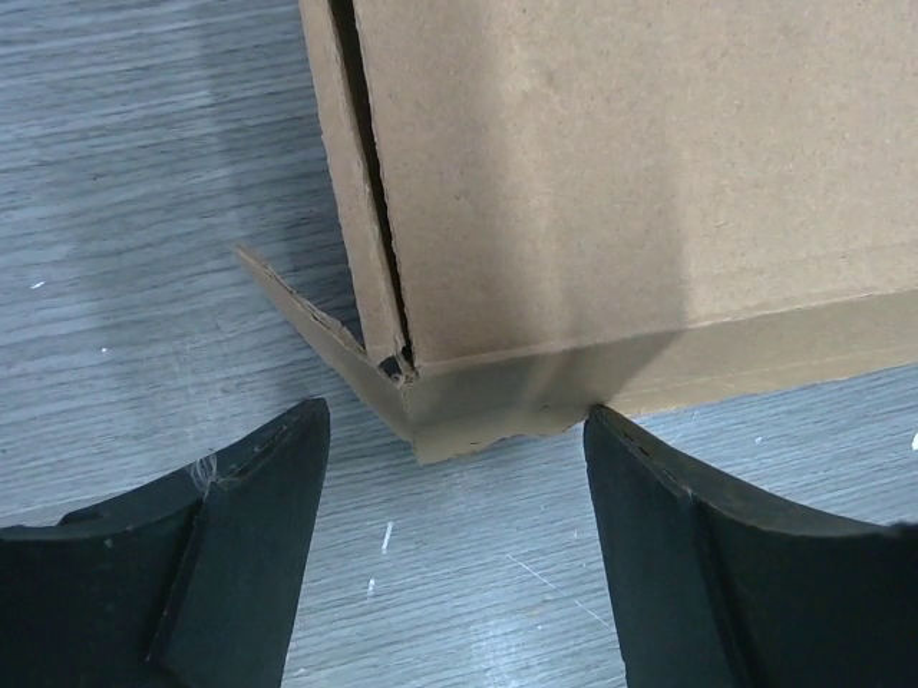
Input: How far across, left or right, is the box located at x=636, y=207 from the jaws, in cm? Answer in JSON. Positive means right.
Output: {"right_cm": 3.2}
